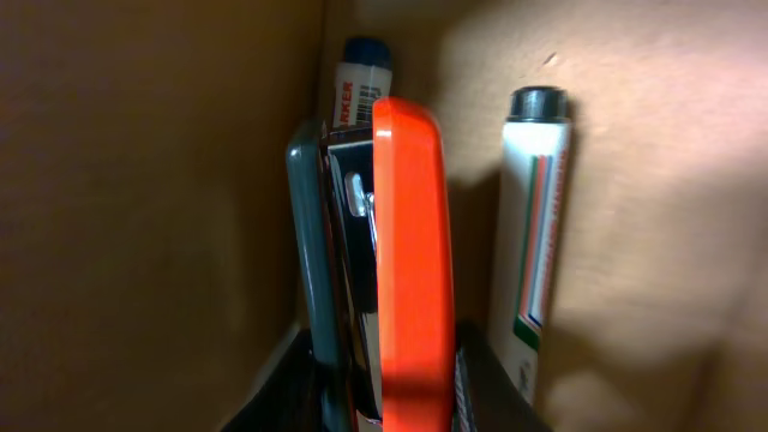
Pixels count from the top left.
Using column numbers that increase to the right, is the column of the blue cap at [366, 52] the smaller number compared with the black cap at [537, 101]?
yes

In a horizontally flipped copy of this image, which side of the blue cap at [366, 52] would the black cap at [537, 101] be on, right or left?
left

